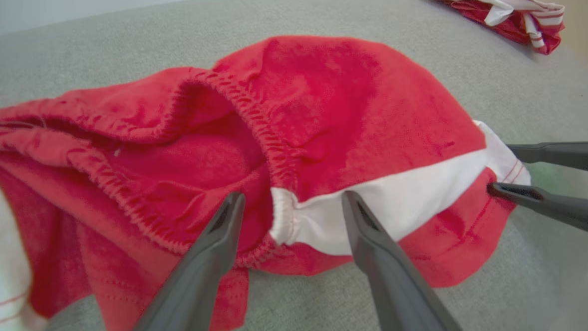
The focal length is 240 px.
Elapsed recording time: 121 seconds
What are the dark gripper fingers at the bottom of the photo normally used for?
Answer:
Grasping and holding objects.
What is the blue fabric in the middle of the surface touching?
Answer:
The fabric in the middle is red and white rather than blue, and it is lying on a grey surface.
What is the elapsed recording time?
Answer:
121 seconds.
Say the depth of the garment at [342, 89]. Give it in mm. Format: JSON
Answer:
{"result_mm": 123}
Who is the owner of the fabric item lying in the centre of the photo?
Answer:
The photo does not show who owns the fabric item.
